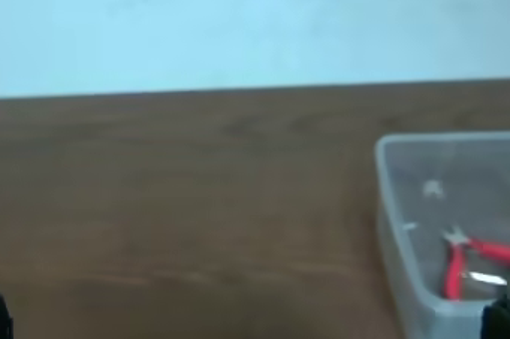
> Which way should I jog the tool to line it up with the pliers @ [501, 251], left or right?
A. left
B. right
B.
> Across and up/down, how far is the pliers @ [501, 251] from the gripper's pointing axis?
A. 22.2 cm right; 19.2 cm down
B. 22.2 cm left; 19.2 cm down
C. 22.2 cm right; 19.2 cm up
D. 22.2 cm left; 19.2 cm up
A.
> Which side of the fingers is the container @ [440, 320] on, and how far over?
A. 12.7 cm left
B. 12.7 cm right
B.
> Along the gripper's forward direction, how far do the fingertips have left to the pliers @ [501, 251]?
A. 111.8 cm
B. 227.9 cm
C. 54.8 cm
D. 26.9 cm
D.
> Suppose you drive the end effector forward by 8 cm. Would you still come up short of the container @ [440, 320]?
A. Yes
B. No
A.
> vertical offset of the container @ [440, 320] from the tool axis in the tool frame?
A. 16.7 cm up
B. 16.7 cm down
B.
